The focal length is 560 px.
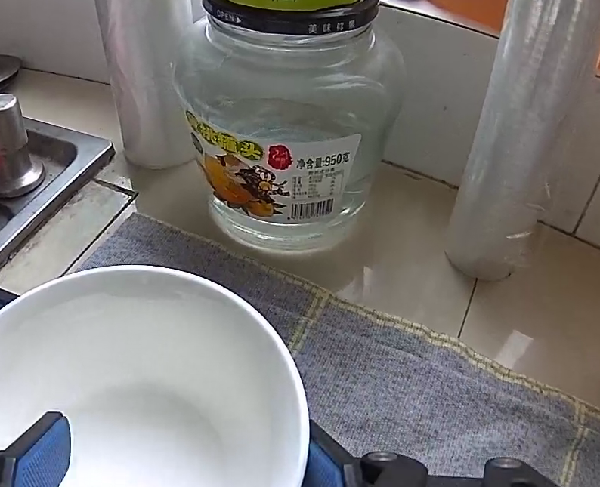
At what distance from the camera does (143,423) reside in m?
0.157

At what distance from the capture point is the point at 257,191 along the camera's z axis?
27.6 cm

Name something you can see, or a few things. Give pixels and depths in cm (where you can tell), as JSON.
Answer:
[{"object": "jar", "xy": [290, 112], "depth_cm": 24.4}, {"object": "white bowl", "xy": [124, 422], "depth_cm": 15.7}, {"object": "grey mat", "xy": [539, 460]}, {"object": "sink", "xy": [66, 157], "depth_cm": 35.7}]

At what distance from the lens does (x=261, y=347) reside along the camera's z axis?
14.5 centimetres

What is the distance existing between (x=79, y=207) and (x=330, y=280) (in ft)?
0.519

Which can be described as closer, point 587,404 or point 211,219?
point 587,404

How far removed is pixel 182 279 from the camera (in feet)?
0.504

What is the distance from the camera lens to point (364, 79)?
0.249m

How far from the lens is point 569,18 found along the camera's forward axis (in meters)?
0.199

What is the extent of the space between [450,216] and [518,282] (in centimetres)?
5.9

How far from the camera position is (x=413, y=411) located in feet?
0.791

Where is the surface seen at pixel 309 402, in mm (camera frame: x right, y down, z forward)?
(5, 70, 244)

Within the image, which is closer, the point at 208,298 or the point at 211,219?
the point at 208,298

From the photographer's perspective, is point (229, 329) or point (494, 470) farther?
point (229, 329)

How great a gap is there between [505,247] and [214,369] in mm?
194

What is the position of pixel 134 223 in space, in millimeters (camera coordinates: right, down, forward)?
(-94, -12, 312)

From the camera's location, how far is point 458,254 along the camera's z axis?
0.304 meters

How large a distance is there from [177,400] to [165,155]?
0.218 m
